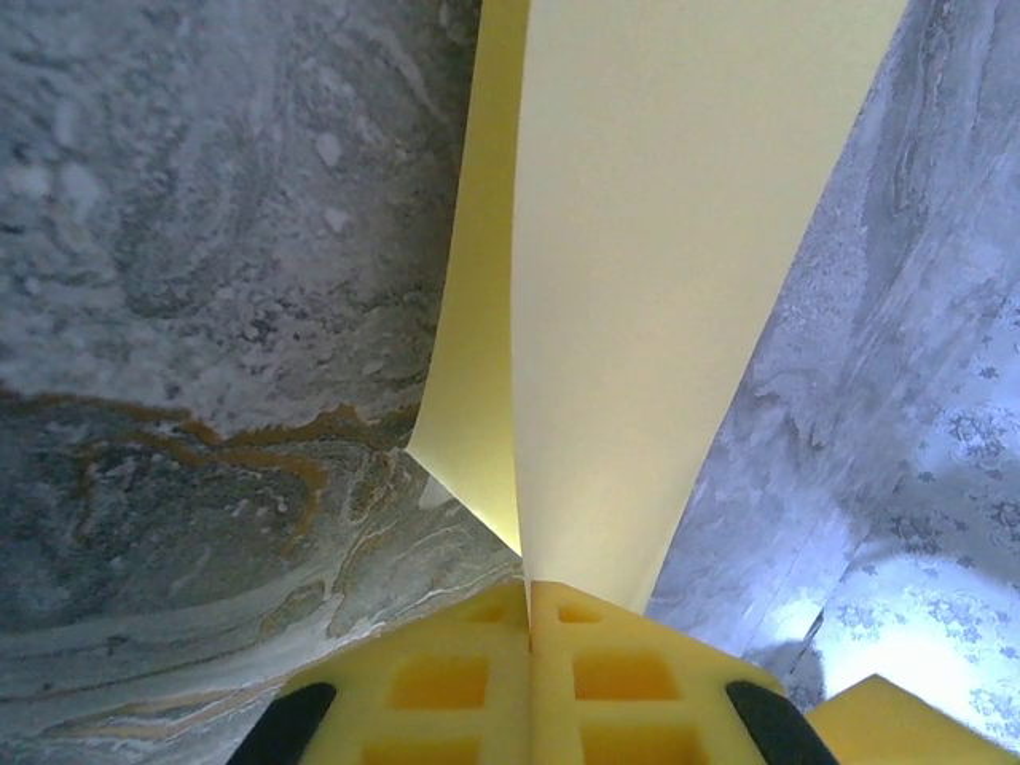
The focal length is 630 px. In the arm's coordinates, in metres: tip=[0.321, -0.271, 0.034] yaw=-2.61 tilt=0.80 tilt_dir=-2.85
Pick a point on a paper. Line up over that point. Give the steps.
Paper: pixel (638, 271)
Going straight down, the gripper lands at: (445, 546)
Error right in the image ~ 0.038 m
Error up in the image ~ 0.039 m
Image right, in the arm's axes = (cos(yaw), sin(yaw)) = (cos(-2.61), sin(-2.61)) = (-0.862, -0.507)
Image up, in the arm's axes = (-sin(yaw), cos(yaw)) = (0.507, -0.862)
Move = error right * image right + error up * image up = 0.038 * (-0.862, -0.507) + 0.039 * (0.507, -0.862) = (-0.013, -0.053) m
New position = tip + move = (0.321, -0.271) + (-0.013, -0.053) = (0.308, -0.324) m
Distance to move = sqrt((-0.013)**2 + (-0.053)**2) = 0.055 m
Already lined up (within 0.02 m)? 0.055 >= 0.02, so no
